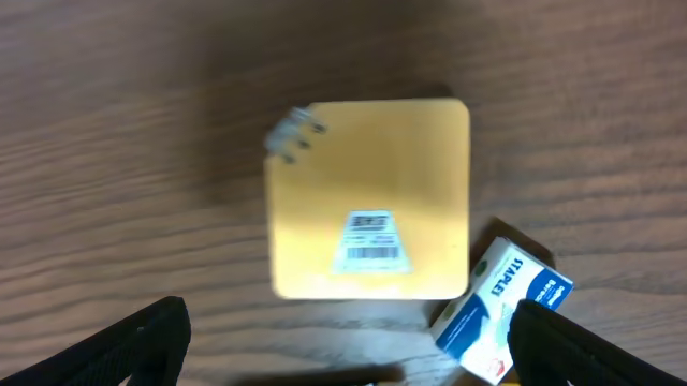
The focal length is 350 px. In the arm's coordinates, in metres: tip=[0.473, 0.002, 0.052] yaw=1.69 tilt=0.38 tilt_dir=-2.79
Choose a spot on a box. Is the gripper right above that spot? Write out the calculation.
Box: pixel (511, 278)
Spot straight below the gripper: (354, 265)
Offset right in the picture ≈ 0.061 m
Offset up in the picture ≈ -0.002 m
Picture right, in the arm's axes = (cos(yaw), sin(yaw)) = (cos(1.69), sin(1.69)) = (-0.119, 0.993)
Picture up, in the arm's axes = (-sin(yaw), cos(yaw)) = (-0.993, -0.119)
Move = offset right * picture right + offset up * picture up = 0.061 * (-0.119, 0.993) + (-0.002) * (-0.993, -0.119) = (-0.005, 0.061) m
New position = tip + move = (0.473, 0.002) + (-0.005, 0.061) = (0.468, 0.063) m
Distance to move = sqrt((-0.005)^2 + 0.061^2) = 0.061 m
Lined up (within 0.02 m)? 0.061 >= 0.02, so no
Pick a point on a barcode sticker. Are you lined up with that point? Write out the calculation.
Barcode sticker: pixel (370, 252)
Spot straight below the gripper: (354, 265)
Offset right in the picture ≈ 0.007 m
Offset up in the picture ≈ 0.005 m
Picture right, in the arm's axes = (cos(yaw), sin(yaw)) = (cos(1.69), sin(1.69)) = (-0.119, 0.993)
Picture up, in the arm's axes = (-sin(yaw), cos(yaw)) = (-0.993, -0.119)
Move = offset right * picture right + offset up * picture up = 0.007 * (-0.119, 0.993) + 0.005 * (-0.993, -0.119) = (-0.006, 0.006) m
New position = tip + move = (0.473, 0.002) + (-0.006, 0.006) = (0.467, 0.008) m
Distance to move = sqrt((-0.006)^2 + 0.006^2) = 0.008 m
Lined up (within 0.02 m)? 0.008 < 0.02, so yes
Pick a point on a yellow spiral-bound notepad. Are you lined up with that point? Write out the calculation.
Yellow spiral-bound notepad: pixel (368, 160)
Spot straight below the gripper: (354, 265)
Offset right in the picture ≈ 0.005 m
Offset up in the picture ≈ 0.043 m
Picture right, in the arm's axes = (cos(yaw), sin(yaw)) = (cos(1.69), sin(1.69)) = (-0.119, 0.993)
Picture up, in the arm's axes = (-sin(yaw), cos(yaw)) = (-0.993, -0.119)
Move = offset right * picture right + offset up * picture up = 0.005 * (-0.119, 0.993) + 0.043 * (-0.993, -0.119) = (-0.043, 0.000) m
New position = tip + move = (0.473, 0.002) + (-0.043, 0.000) = (0.430, 0.002) m
Distance to move = sqrt((-0.043)^2 + 0.000^2) = 0.043 m
Lined up (within 0.02 m)? 0.043 >= 0.02, so no
